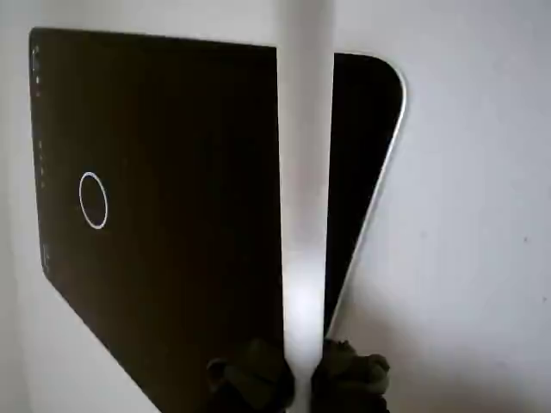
**how far between pixel x=480, y=193 and pixel x=543, y=249
(Unit: centimeters) Tell me briefly.**
Around 1.7 cm.

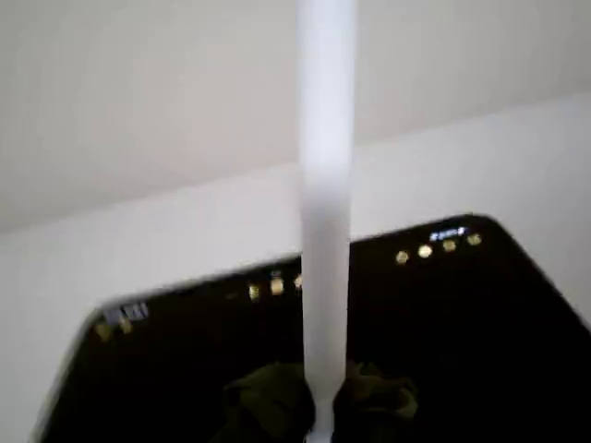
**how far between pixel x=103, y=73 and pixel x=476, y=72
(Unit: centimeters) Tell me briefly.**
Around 31.9 cm.

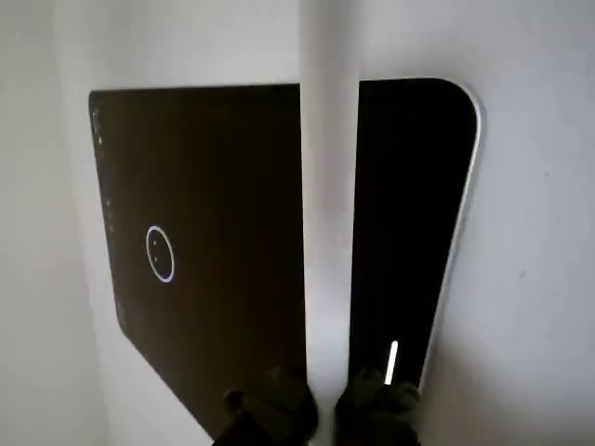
**how far between pixel x=587, y=243 and pixel x=522, y=295
(Unit: centimeters) Tell me briefly.**
Around 1.6 cm.

